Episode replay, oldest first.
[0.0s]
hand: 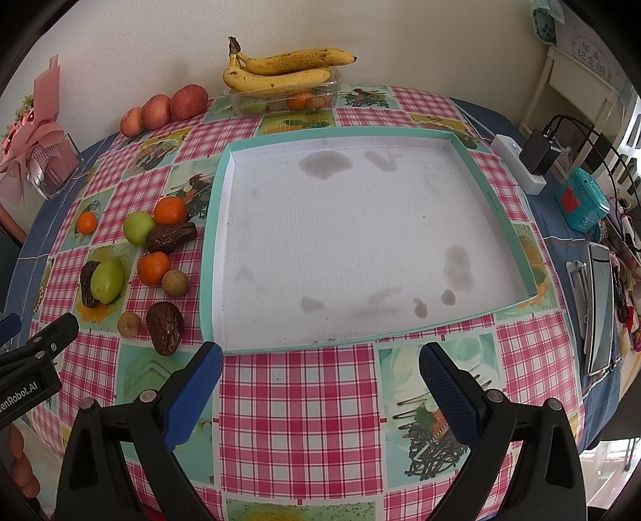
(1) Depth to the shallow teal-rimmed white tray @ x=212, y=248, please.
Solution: 19.5 cm
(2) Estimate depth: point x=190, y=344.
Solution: 18.1 cm
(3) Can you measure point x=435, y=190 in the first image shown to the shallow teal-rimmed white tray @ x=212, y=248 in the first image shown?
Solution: 23.3 cm
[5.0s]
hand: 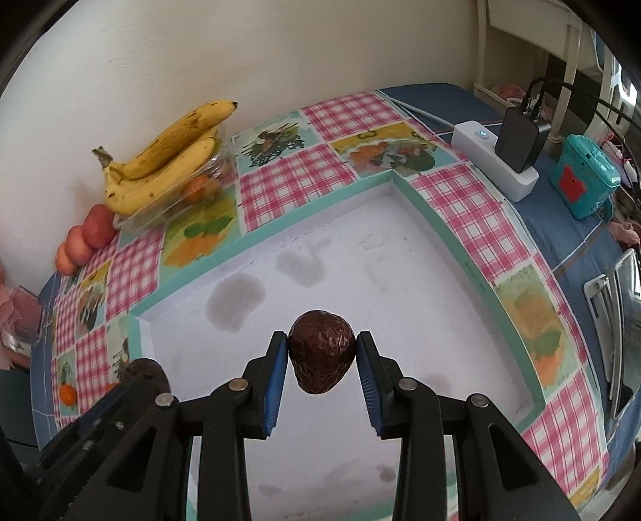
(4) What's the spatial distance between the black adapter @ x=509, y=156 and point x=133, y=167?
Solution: 43.4 cm
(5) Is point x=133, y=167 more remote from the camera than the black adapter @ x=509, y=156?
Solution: Yes
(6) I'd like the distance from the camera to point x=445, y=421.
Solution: 6.1 cm
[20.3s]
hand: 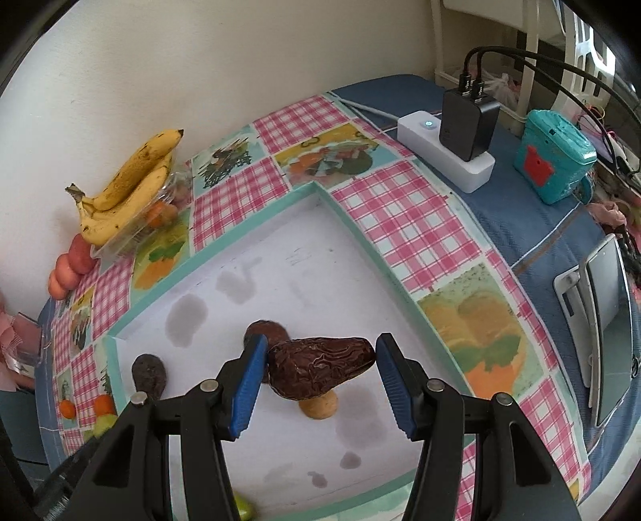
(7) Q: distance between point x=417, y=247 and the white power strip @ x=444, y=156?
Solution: 10.2 cm
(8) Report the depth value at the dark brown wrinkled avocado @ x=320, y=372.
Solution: 10.5 cm
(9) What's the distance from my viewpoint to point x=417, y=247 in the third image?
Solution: 18.7 cm
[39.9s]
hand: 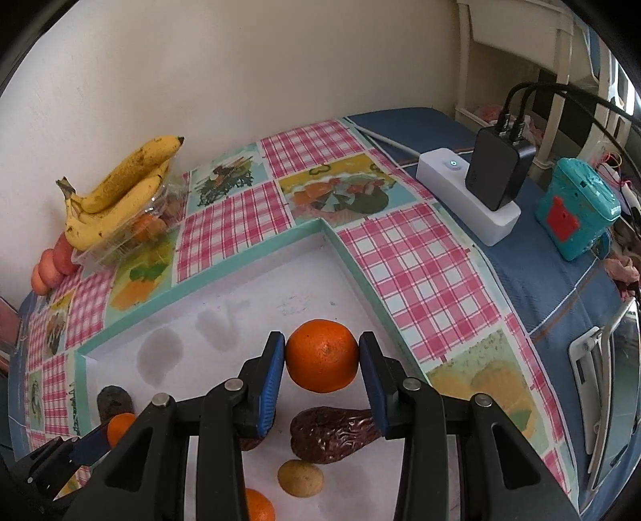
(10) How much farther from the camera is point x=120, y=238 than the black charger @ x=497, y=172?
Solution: 7.3 cm
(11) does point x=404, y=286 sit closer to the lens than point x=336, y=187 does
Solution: Yes
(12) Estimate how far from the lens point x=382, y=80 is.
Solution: 31.2 cm
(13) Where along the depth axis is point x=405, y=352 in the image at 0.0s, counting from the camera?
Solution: 17.4 cm
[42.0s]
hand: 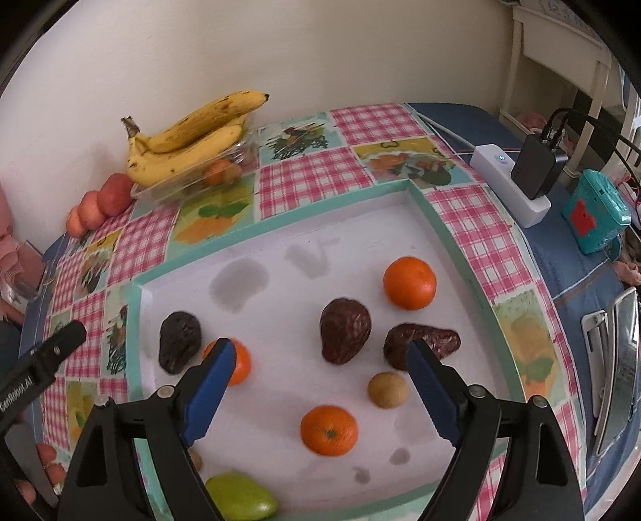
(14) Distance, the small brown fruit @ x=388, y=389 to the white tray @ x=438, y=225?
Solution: 13.3 cm
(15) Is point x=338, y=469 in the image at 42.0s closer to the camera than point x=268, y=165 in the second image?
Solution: Yes
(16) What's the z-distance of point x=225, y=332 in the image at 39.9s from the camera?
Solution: 17.7 cm
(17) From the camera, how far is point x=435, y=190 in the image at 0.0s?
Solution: 23.8 cm
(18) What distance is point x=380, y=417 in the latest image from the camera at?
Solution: 14.9 cm
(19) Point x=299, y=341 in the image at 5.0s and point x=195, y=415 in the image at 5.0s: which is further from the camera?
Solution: Point x=299, y=341 in the image at 5.0s
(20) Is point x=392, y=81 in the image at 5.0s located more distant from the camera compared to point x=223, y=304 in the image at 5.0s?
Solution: Yes
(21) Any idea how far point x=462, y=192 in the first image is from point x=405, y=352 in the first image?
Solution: 19.5 cm
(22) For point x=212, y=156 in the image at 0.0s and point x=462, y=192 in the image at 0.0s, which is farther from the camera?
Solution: Point x=212, y=156 in the image at 0.0s
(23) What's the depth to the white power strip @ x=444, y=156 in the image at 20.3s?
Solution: 19.6 cm
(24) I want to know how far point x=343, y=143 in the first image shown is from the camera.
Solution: 26.1 cm
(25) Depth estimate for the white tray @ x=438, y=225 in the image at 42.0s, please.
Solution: 18.4 cm
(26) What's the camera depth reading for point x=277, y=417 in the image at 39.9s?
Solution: 14.0 cm
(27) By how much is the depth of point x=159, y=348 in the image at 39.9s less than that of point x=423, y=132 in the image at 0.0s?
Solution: 6.9 cm
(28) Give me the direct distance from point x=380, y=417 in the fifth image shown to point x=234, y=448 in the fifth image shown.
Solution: 11.5 cm
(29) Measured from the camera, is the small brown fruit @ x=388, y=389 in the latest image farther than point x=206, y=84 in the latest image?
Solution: No
